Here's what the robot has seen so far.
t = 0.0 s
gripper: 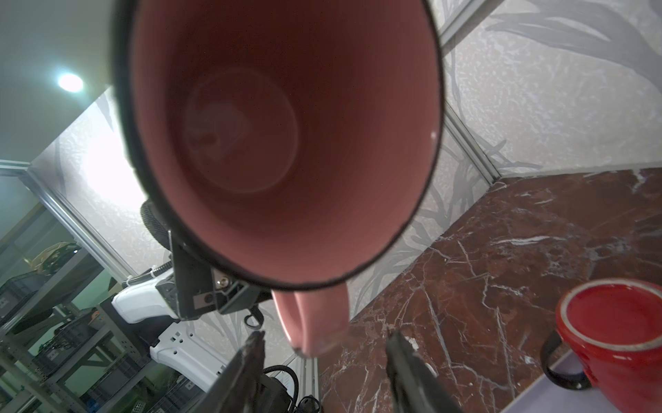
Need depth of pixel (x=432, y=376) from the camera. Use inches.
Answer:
~2.7 inches.
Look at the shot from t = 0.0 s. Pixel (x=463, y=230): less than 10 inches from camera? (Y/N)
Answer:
N.
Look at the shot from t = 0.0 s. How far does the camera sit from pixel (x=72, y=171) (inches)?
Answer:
~26.7 inches.
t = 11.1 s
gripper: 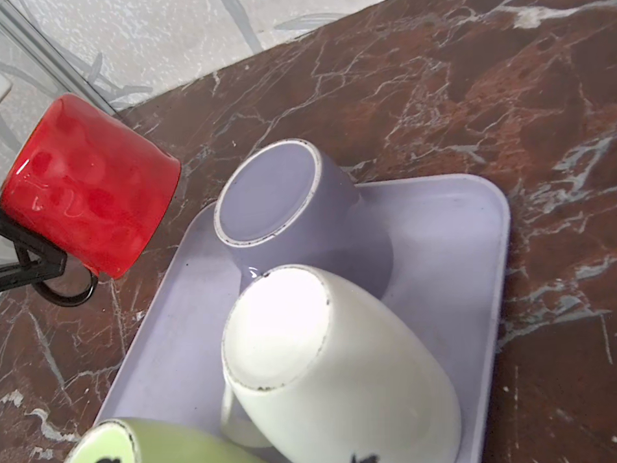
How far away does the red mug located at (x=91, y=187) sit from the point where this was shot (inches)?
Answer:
~9.3 inches.
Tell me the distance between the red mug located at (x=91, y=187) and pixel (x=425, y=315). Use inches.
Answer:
~8.0 inches.
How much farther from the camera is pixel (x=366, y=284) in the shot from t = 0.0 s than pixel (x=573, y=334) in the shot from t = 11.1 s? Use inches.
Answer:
20.2 inches.
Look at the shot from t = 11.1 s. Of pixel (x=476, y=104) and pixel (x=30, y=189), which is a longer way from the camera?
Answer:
Pixel (x=476, y=104).
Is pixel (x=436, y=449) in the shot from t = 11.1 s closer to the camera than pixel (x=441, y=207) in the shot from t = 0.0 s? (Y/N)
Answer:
Y.
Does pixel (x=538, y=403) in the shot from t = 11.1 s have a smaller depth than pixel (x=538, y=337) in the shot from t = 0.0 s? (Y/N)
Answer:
Y.
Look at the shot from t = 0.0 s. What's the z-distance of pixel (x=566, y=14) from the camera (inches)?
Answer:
~14.6 inches.
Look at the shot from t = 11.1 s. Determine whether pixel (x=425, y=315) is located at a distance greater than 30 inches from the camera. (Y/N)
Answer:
N.
